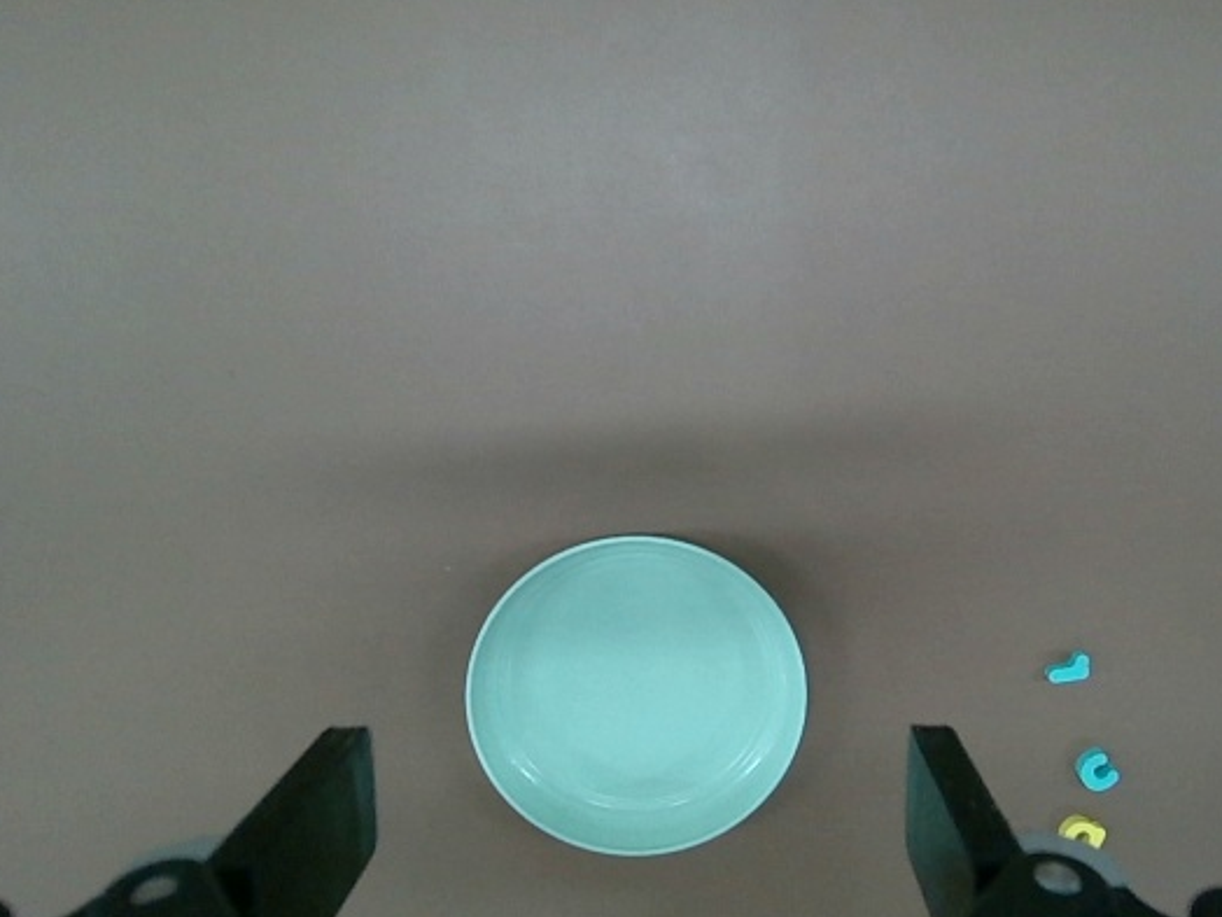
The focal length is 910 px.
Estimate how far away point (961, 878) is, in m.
0.12
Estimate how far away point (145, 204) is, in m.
0.50
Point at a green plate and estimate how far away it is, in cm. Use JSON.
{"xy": [637, 675], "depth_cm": 54.6}
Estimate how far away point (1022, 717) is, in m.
0.56
